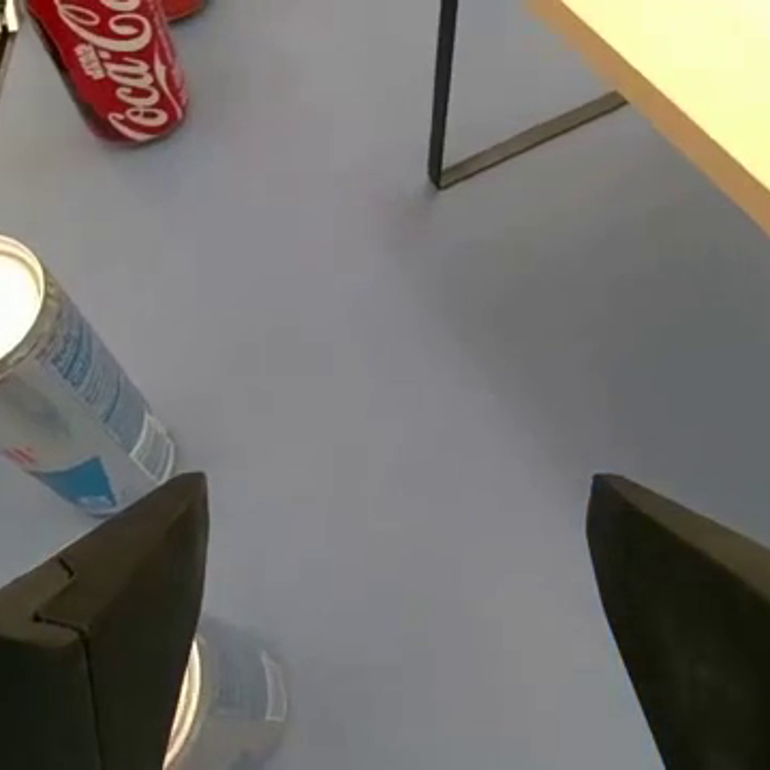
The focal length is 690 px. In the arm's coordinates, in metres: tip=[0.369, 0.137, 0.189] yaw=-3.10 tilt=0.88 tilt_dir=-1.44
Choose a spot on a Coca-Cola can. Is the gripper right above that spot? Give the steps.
Coca-Cola can: at (108, 41)
Where the gripper would land: (417, 672)
Gap right in the picture ≈ -0.139 m
Gap up in the picture ≈ 0.288 m
Picture right, in the arm's axes = (cos(yaw), sin(yaw)) = (cos(-3.10), sin(-3.10)) = (-0.999, -0.042)
Picture up, in the arm's axes = (-sin(yaw), cos(yaw)) = (0.042, -0.999)
Move = gap right × picture right + gap up × picture up = -0.139 × (-0.999, -0.042) + 0.288 × (0.042, -0.999) = (0.151, -0.282) m
Target = tip + move = (0.369, 0.137) + (0.151, -0.282) = (0.520, -0.145) m
Distance to move = √(0.151² + (-0.282)²) = 0.320 m
Lined up (within 0.02 m)? 0.320 ≥ 0.02, so no
